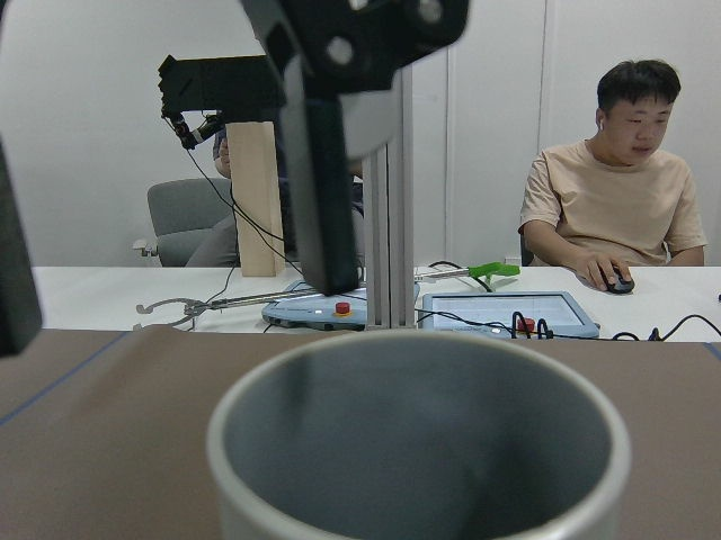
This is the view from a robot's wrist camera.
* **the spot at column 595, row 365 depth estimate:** 62.3 cm
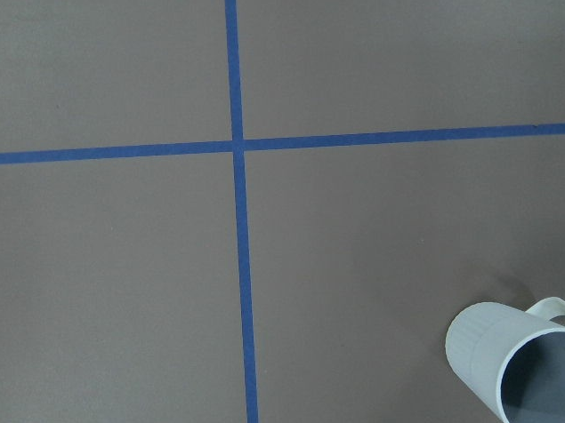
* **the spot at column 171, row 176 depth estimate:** 36.7 cm
